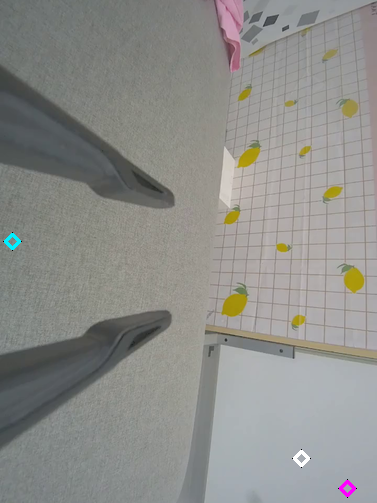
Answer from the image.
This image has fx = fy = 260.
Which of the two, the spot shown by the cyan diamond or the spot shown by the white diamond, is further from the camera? the spot shown by the white diamond
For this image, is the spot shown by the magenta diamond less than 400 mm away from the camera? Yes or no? no
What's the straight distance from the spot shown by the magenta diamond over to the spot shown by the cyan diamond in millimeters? about 983 mm
